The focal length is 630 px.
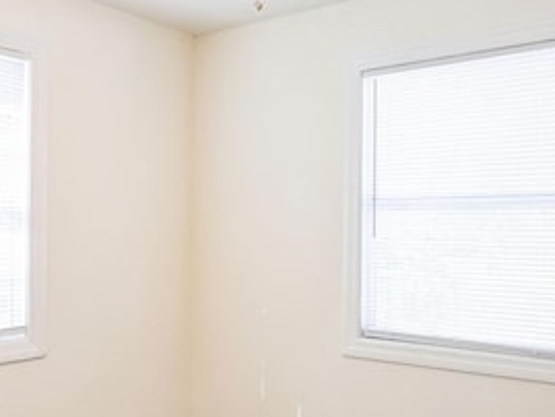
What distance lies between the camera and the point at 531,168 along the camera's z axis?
2768mm

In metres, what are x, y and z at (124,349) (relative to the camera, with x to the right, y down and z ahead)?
(-0.85, 0.79, 3.43)

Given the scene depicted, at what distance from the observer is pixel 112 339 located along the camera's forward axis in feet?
11.0

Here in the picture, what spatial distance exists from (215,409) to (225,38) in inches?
87.0

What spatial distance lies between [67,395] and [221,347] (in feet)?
3.10

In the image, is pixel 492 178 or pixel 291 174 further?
pixel 291 174

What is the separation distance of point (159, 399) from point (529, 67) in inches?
103

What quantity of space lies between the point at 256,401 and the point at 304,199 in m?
1.18

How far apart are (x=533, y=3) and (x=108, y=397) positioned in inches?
111

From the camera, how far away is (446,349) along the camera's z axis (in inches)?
115

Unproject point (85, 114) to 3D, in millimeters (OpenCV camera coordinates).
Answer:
(-997, -481, 3257)

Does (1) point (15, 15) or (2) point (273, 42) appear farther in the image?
(2) point (273, 42)

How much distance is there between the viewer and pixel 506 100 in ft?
9.36

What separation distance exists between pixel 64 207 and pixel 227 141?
105 centimetres

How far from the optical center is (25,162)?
2.98 metres

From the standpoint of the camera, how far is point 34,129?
3.00m

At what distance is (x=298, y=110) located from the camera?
3.47m

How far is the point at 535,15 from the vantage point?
9.10 ft

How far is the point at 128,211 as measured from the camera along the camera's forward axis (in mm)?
3483

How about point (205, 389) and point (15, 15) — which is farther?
point (205, 389)

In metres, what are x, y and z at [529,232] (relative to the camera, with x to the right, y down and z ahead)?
(1.08, 0.11, 2.76)
